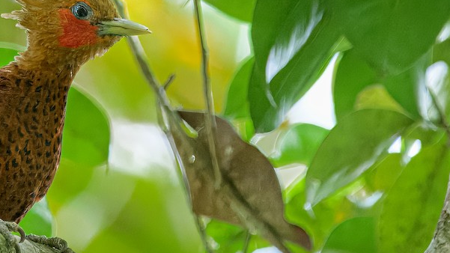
1. Would the brown dried leaf at <234, 180> go between two walls 74 millimetres apart? Return a boolean.
true
2. Tell me the actual length of the brown dried leaf at <234, 180>. Tell me briefly.
The longest side of the brown dried leaf at <234, 180> is approximately 91 millimetres.
